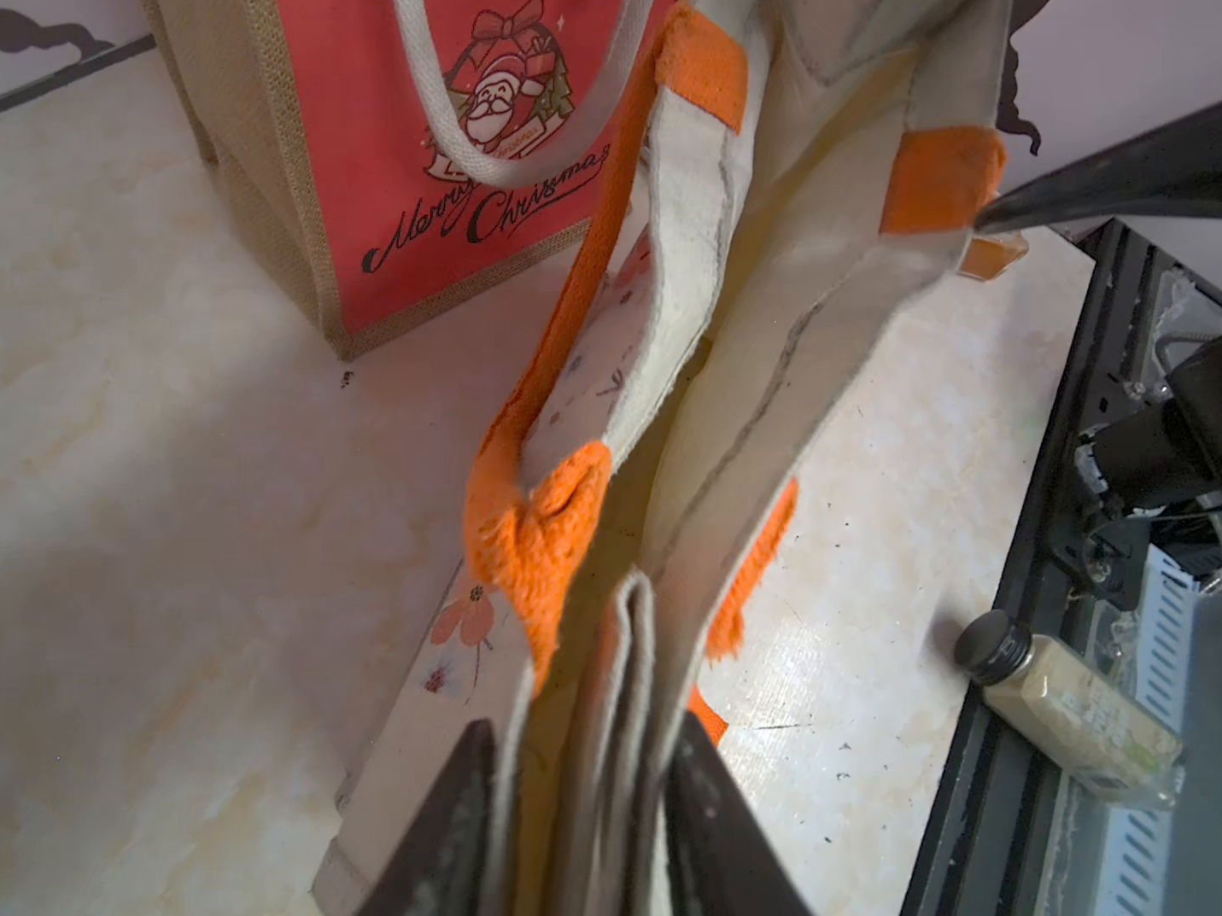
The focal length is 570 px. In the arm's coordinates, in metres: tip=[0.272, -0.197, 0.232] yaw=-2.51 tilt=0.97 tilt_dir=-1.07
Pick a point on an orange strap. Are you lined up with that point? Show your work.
Orange strap: at (528, 537)
Where the gripper would land, going straight down: (572, 752)
Offset right in the image ≈ -0.010 m
Offset up in the image ≈ 0.028 m
Image right, in the arm's axes = (cos(yaw), sin(yaw)) = (cos(-2.51), sin(-2.51)) = (-0.807, -0.590)
Image up, in the arm's axes = (-sin(yaw), cos(yaw)) = (0.590, -0.807)
Move = offset right · image right + offset up · image up = -0.010 · (-0.807, -0.590) + 0.028 · (0.590, -0.807) = (0.025, -0.017) m
Target = tip + move = (0.272, -0.197) + (0.025, -0.017) = (0.297, -0.214) m
Distance to move = √(0.025² + (-0.017)²) = 0.030 m
Lined up (within 0.02 m)? 0.030 ≥ 0.02, so no
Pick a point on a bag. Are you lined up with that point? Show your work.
Bag: at (374, 224)
Where the gripper would land, going straight down: (572, 752)
Offset right in the image ≈ -0.083 m
Offset up in the image ≈ 0.238 m
Image right, in the arm's axes = (cos(yaw), sin(yaw)) = (cos(-2.51), sin(-2.51)) = (-0.807, -0.590)
Image up, in the arm's axes = (-sin(yaw), cos(yaw)) = (0.590, -0.807)
Move = offset right · image right + offset up · image up = -0.083 · (-0.807, -0.590) + 0.238 · (0.590, -0.807) = (0.207, -0.143) m
Target = tip + move = (0.272, -0.197) + (0.207, -0.143) = (0.479, -0.340) m
Distance to move = √(0.207² + (-0.143)²) = 0.252 m
Lined up (within 0.02 m)? 0.252 ≥ 0.02, so no
